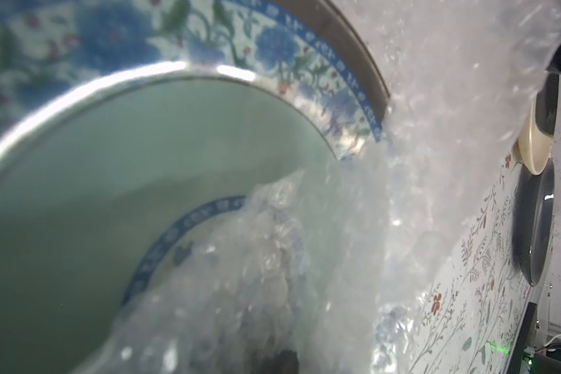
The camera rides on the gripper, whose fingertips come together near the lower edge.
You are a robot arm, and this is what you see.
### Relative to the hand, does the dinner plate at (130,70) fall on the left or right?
left

